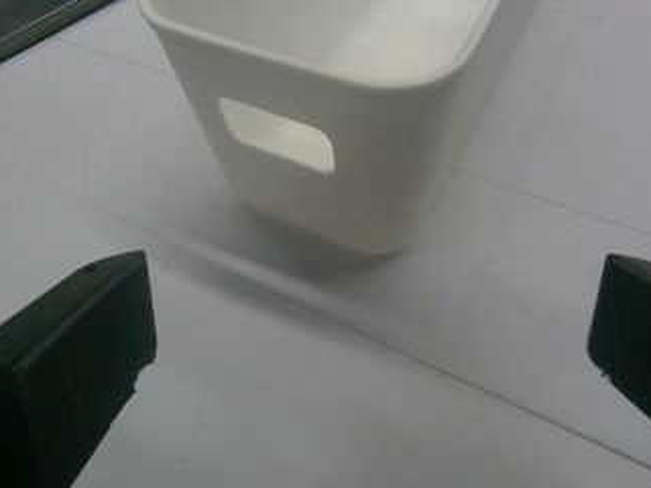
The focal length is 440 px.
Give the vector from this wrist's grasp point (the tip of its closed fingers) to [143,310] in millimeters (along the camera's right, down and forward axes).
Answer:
(-45, 7, -26)

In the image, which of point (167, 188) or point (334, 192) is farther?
point (167, 188)

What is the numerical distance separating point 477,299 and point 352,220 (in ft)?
0.201

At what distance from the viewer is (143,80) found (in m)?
0.259

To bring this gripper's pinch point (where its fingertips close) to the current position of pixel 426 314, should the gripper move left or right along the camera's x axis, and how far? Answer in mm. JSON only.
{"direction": "right", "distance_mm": 30}

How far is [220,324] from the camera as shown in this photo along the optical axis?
177 millimetres

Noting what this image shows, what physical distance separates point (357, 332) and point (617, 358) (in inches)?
3.98

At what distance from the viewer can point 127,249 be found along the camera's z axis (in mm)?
198

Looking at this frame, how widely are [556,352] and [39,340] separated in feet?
0.542

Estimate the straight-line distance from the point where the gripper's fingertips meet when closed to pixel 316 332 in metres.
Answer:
0.068

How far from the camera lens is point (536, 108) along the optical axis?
0.753 feet

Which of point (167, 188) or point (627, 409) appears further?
point (167, 188)

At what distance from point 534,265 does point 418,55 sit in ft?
0.460

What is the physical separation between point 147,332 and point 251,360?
85 mm

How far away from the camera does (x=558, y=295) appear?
0.576ft

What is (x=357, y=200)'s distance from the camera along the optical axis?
0.148 meters

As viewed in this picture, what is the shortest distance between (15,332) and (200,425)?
0.109 metres

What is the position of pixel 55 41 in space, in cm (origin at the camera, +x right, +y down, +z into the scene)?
(-17.4, -13.1, 28.4)

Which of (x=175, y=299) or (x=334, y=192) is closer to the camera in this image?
(x=334, y=192)

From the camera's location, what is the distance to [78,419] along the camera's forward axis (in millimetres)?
67

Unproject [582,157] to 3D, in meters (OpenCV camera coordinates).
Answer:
(0.124, -0.042, 0.211)

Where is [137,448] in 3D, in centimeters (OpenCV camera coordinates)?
(-6.6, 7.2, 15.5)

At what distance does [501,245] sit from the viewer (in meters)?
0.189

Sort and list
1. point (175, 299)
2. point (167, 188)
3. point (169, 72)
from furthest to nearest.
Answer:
point (169, 72), point (167, 188), point (175, 299)

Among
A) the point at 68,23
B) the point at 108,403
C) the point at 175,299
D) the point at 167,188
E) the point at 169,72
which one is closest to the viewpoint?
the point at 108,403

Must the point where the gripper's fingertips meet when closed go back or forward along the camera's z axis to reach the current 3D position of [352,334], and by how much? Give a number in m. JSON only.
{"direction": "forward", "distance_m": 0.060}

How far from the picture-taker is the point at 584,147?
0.215 metres
